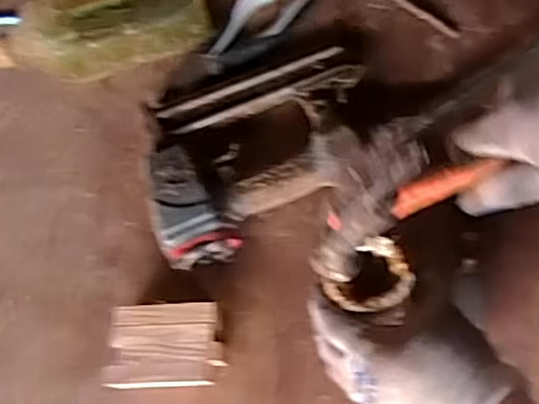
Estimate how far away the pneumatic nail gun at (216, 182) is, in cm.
61.8
